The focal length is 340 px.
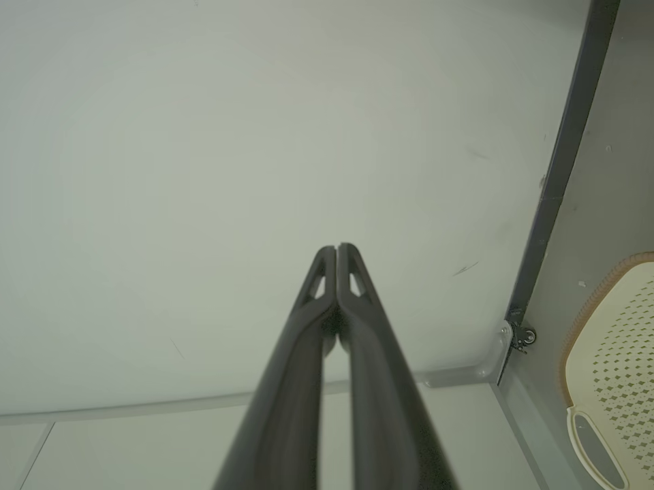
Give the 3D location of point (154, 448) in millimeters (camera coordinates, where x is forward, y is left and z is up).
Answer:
(744, 389, -461)

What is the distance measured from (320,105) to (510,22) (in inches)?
11.09

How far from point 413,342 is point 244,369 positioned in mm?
414

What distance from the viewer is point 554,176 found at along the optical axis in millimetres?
602

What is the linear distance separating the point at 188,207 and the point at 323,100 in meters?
0.28

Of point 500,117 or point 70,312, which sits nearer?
point 500,117

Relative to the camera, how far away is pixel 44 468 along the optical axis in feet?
2.33

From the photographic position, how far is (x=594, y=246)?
1.880 ft

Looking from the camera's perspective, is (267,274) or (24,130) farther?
(267,274)

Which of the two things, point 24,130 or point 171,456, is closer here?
point 24,130

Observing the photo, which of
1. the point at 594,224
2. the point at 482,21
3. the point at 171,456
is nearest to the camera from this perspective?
the point at 482,21

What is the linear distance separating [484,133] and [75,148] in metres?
0.63

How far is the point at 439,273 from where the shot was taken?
2.329 feet

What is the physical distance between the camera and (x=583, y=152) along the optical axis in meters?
0.57

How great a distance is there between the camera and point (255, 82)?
18.21 inches

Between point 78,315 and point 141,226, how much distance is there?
0.27 m

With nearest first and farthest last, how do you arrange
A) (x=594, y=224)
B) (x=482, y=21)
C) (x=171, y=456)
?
(x=482, y=21) < (x=594, y=224) < (x=171, y=456)

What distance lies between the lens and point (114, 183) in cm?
52.3

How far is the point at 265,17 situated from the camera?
0.42 meters

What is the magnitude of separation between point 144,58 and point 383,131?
347 mm

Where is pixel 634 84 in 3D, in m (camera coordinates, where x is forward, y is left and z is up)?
(0.462, -0.433, 0.226)

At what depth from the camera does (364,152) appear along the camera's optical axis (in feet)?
1.77

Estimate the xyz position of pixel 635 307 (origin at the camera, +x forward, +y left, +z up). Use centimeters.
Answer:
(40.4, -37.5, -7.6)
